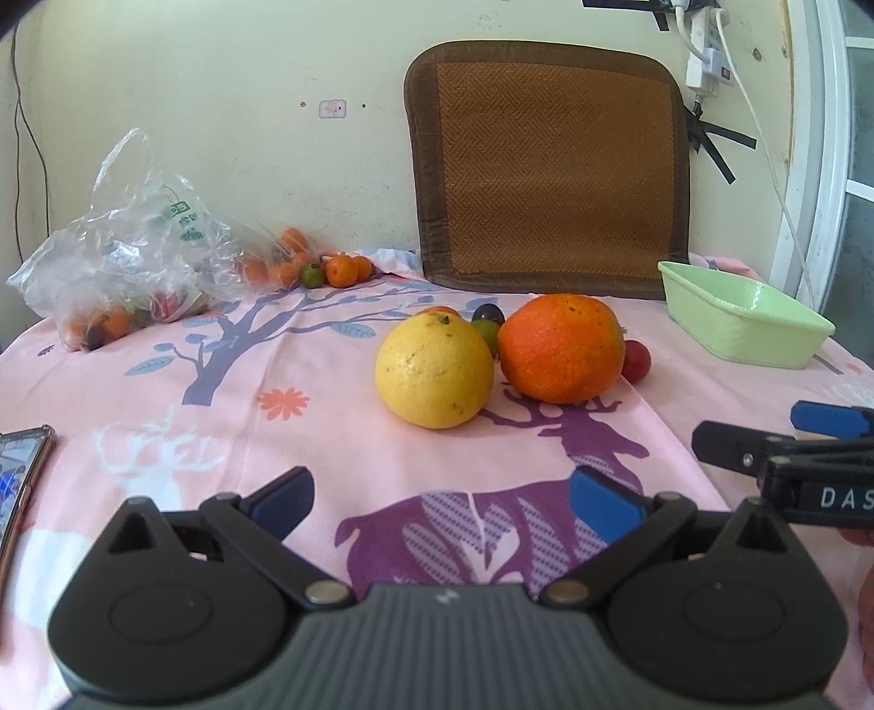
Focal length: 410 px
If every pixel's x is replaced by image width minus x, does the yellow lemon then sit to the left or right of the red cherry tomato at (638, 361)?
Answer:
right
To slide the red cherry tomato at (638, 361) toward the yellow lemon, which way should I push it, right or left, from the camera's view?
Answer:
left
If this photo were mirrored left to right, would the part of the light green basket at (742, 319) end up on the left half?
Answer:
yes
